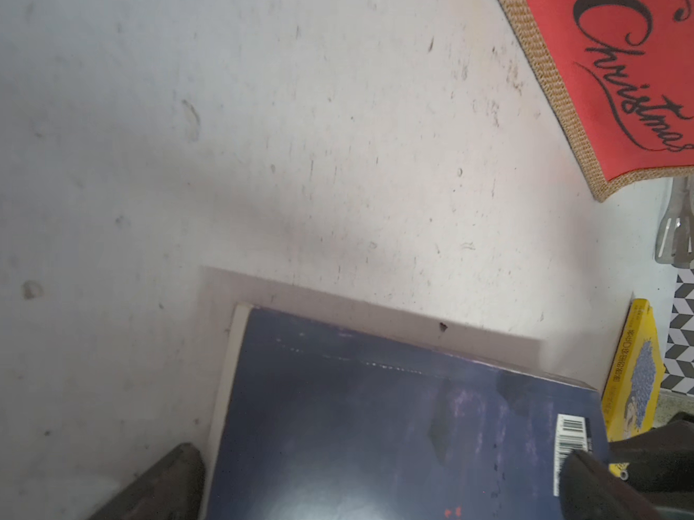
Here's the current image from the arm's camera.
Q: How far off is pixel (271, 421) from whoever took this picture?
A: 9.5 centimetres
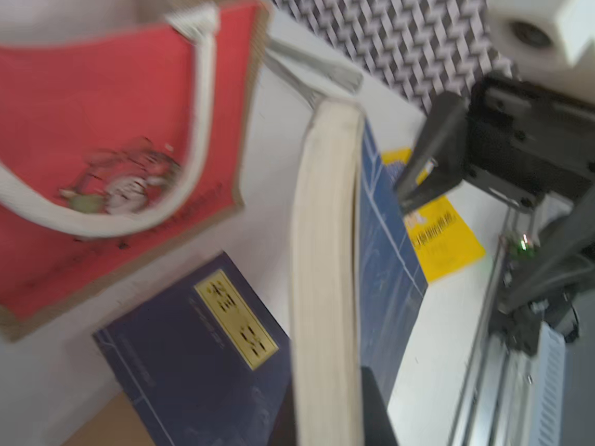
Q: How far off is pixel (39, 287) from whoever took this picture?
A: 31.3 centimetres
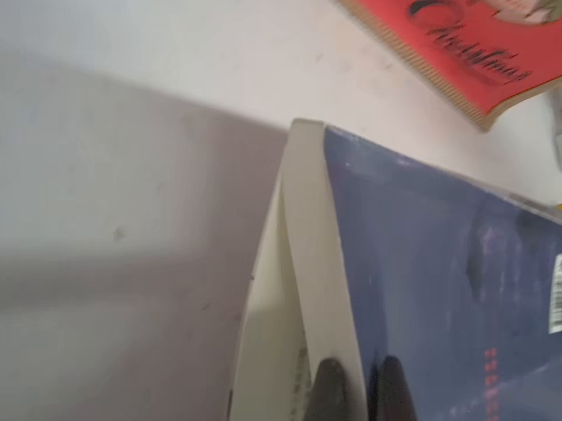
Q: How far off is pixel (210, 97) from whoever took this picture?
A: 18.9 centimetres
